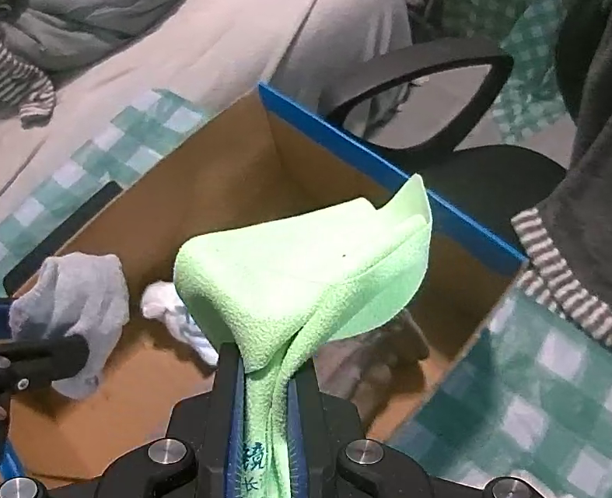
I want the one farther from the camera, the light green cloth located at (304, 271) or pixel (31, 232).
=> Of the light green cloth located at (304, 271) and pixel (31, 232), the more distant from the viewpoint is pixel (31, 232).
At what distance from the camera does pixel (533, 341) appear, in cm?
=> The estimated depth of pixel (533, 341) from the camera is 33.2 cm.
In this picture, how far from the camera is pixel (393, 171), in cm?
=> From the lens, pixel (393, 171) is about 28.6 cm away.
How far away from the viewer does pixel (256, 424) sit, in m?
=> The z-distance from the camera to pixel (256, 424) is 0.116 m.
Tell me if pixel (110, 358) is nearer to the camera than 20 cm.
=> no
